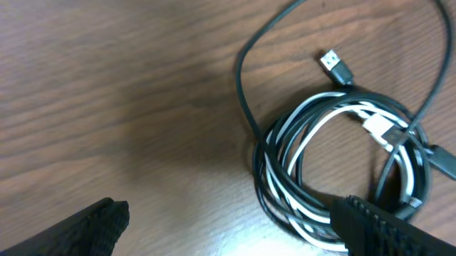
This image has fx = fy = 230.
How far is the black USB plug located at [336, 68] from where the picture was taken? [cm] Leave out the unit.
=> 18.6
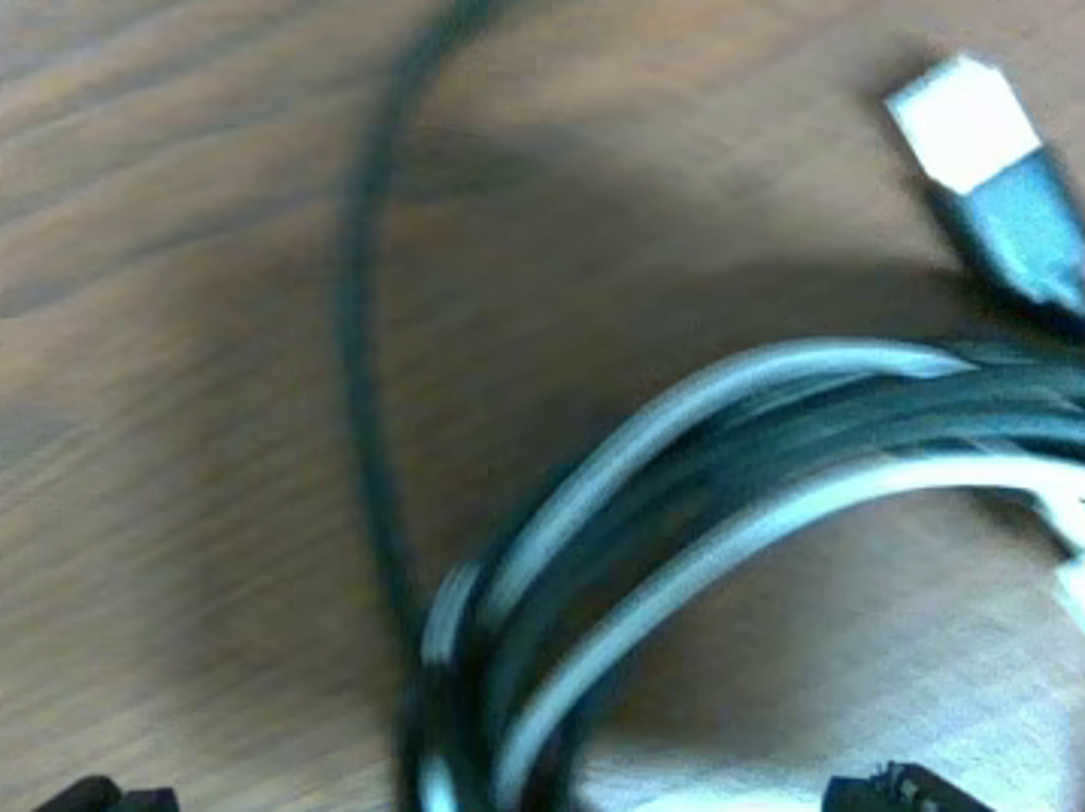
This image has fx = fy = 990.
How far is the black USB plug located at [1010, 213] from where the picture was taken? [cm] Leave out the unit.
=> 12.8
